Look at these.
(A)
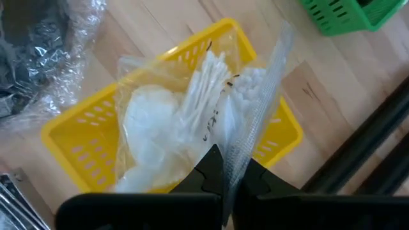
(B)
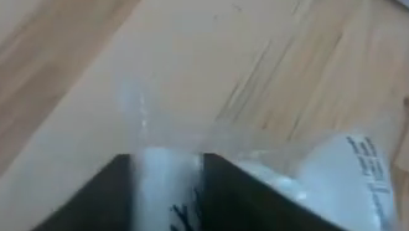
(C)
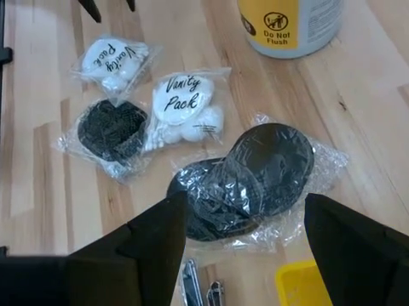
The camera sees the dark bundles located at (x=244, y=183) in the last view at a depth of 24.7 cm.
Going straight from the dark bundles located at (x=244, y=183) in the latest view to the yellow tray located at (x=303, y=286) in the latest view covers 9.7 cm.
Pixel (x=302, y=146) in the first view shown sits 23.2 cm from the camera.
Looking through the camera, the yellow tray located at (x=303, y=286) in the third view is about 22.3 cm away.
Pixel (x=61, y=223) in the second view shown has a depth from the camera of 6.4 cm.
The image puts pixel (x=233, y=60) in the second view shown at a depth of 13.7 cm.
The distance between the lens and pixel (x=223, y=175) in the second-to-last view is 9.2 cm.
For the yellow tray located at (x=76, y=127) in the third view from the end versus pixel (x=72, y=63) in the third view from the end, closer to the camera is the yellow tray located at (x=76, y=127) in the third view from the end.
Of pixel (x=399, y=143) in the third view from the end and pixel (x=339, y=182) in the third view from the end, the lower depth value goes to pixel (x=339, y=182) in the third view from the end.
